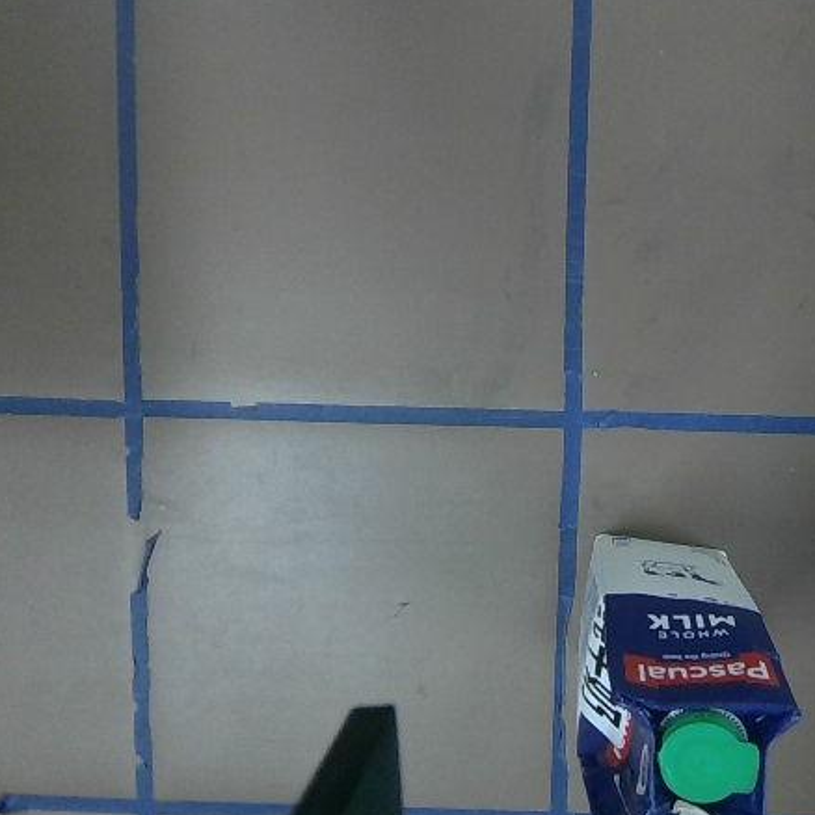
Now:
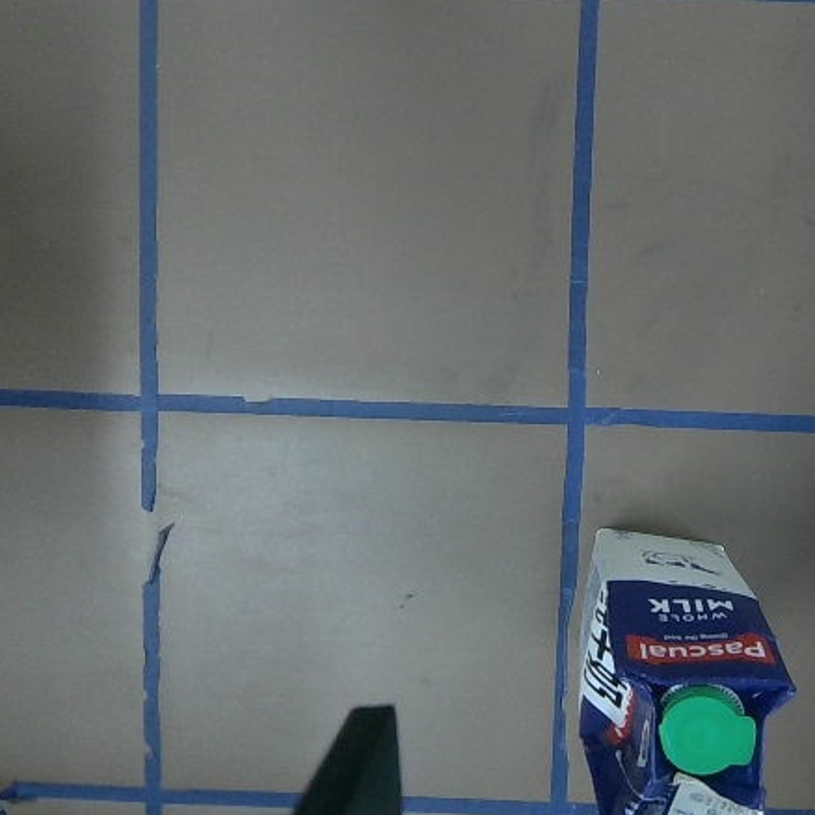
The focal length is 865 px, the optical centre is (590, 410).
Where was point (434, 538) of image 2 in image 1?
[428, 546]
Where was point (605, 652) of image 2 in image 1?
[603, 669]
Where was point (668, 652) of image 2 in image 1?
[668, 673]
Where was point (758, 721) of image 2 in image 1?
[761, 747]
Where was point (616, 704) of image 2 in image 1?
[615, 724]
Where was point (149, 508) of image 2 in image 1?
[136, 517]
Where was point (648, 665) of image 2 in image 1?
[646, 688]
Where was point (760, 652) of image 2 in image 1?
[763, 673]
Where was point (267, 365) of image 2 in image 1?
[254, 369]
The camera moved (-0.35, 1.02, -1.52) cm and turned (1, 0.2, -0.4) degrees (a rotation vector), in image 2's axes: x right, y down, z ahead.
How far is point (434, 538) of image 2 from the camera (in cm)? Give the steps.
In image 1: (428, 546)
Lens distortion: small
Without the rotation = (428, 546) rotated by (-1, -0.2, 0.4) degrees = (423, 560)
Shift in y = 560 - 538 = 22 px
Pixels from centre = 560 - 410 = 150 px
Depth = (focal length * move down - pixels from centre * move ahead) / shift = (865 * 1.02 - 150 * (-1.52)) / 22 = (882.3 - (-228)) / 22 = 1110.3 / 22 = 50.5 cm
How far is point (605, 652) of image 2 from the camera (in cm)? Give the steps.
In image 1: (603, 669)
Lens distortion: small
Without the rotation = (603, 669) rotated by (-1, -0.2, 0.4) degrees = (598, 686)
Shift in y = 686 - 652 = 34 px
Pixels from centre = 686 - 410 = 276 px
Depth = (focal length * move down - pixels from centre * move ahead) / shift = (865 * 1.02 - 276 * (-1.52)) / 34 = (882.3 - (-419.52)) / 34 = 1301.82 / 34 = 38.3 cm
